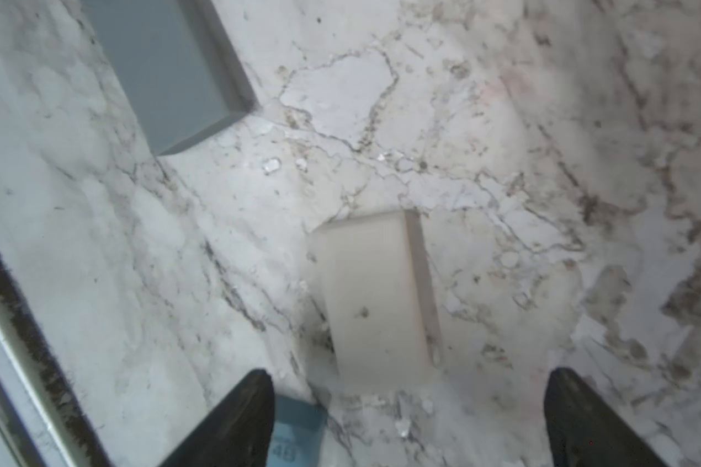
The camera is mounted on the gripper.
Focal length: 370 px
**Question:** To make the white eraser located at column 377, row 310's bounding box enclose the blue-grey eraser located at column 167, row 48 as well, do you extend it on the right or left side? Format: JSON
**Answer:** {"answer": "left"}

**Question:** Suppose the wrist-camera picture is spun 180 degrees. Of the blue-grey eraser located at column 167, row 48 or the white eraser located at column 377, row 310, which ends up closer to the image's bottom? Format: JSON
**Answer:** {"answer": "the blue-grey eraser"}

**Question:** If x-coordinates increased from the right edge toward the left edge, would the white eraser located at column 377, row 310 have a lower x-coordinate than the blue-grey eraser located at column 167, row 48? Format: JSON
**Answer:** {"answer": "yes"}

